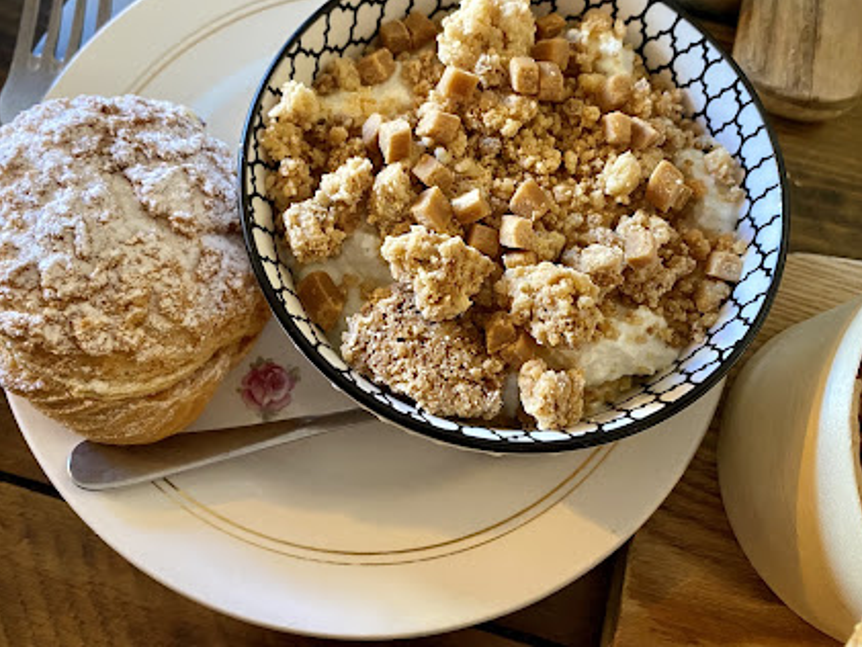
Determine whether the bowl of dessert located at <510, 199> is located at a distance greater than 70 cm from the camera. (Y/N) N
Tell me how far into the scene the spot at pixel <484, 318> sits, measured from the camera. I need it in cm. Somewhere near 38.6 cm.
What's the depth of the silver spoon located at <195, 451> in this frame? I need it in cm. I'd estimate 39.4 cm.
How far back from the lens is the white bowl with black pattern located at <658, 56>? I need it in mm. It's about 419 mm away.
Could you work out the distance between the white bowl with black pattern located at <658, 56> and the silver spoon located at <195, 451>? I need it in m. It comes to 0.180 m.
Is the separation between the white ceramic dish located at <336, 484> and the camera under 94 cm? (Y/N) Y
